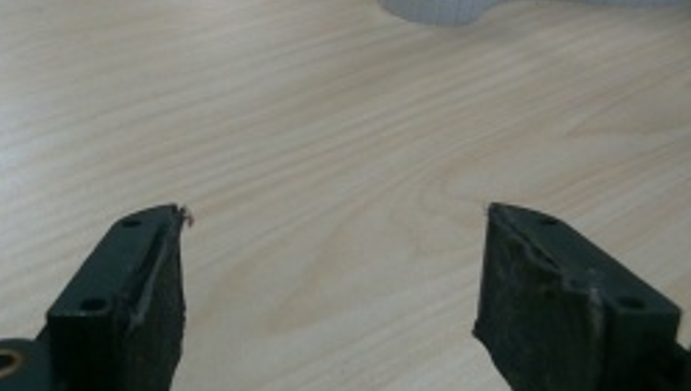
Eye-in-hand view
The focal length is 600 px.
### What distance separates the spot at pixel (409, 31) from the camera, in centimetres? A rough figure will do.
The spot at pixel (409, 31) sits about 32 cm away.

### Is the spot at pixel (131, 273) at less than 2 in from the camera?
no

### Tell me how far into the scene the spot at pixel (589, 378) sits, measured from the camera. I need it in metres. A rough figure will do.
Depth: 0.08 m.

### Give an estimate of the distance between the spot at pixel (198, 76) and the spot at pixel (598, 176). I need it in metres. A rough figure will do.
~0.17 m

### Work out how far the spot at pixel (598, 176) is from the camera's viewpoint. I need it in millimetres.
It's 243 mm away.

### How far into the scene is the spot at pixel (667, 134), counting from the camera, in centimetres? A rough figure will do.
It's 27 cm away.

